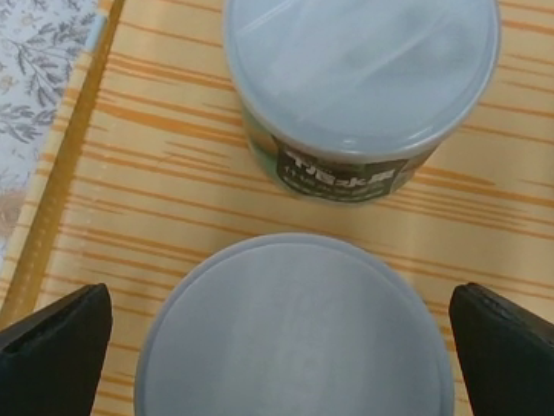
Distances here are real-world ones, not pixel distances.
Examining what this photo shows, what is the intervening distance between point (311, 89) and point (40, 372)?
0.083 meters

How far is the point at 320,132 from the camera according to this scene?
140mm

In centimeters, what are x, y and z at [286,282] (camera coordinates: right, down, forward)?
(0.2, 1.6, 12.8)

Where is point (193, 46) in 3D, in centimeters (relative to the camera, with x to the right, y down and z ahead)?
(-2.9, -5.7, 21.3)

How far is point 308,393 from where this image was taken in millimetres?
119

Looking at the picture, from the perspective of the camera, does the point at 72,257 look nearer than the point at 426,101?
No

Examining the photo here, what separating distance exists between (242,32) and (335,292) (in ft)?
0.218

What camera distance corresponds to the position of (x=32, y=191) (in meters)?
0.195

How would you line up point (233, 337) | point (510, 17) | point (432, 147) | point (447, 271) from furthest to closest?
1. point (510, 17)
2. point (447, 271)
3. point (432, 147)
4. point (233, 337)

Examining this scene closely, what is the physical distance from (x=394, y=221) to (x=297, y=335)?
8.5cm

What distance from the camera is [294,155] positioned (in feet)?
0.521

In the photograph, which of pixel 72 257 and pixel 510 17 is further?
pixel 510 17

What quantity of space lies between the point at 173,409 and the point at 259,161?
3.76 inches

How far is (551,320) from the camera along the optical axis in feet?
0.621

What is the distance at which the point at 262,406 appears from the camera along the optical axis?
119 millimetres

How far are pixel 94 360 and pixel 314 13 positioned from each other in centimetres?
9.7

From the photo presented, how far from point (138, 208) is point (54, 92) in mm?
402

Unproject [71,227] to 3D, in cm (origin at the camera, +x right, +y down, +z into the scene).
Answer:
(-6.7, 0.6, 19.7)

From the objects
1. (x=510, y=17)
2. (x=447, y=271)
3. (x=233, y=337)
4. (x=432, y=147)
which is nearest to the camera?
(x=233, y=337)

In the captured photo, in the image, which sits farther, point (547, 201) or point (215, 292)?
point (547, 201)

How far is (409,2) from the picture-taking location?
0.144m

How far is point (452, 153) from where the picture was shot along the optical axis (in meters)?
0.204

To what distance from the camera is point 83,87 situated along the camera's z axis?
0.678ft
